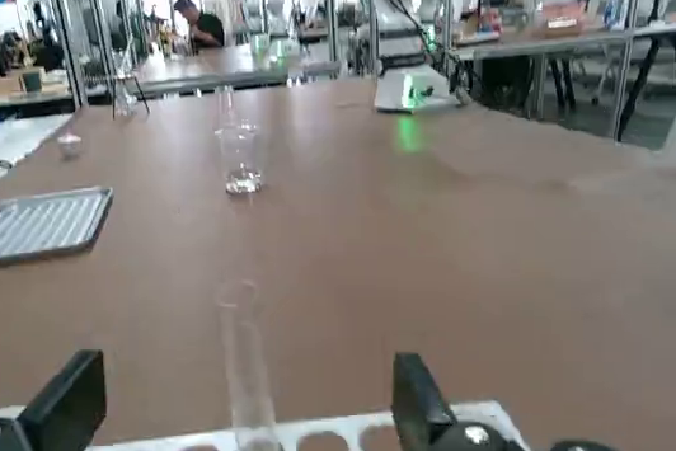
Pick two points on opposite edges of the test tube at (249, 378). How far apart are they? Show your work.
True size ≈ 1.7 cm
Opposite edges: (228, 382), (268, 376)
Apparent size = √((268 − 228)² + (382 − 376)²) = 40 px
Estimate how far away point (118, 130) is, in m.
1.415
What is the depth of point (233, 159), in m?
0.843
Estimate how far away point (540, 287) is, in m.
0.488
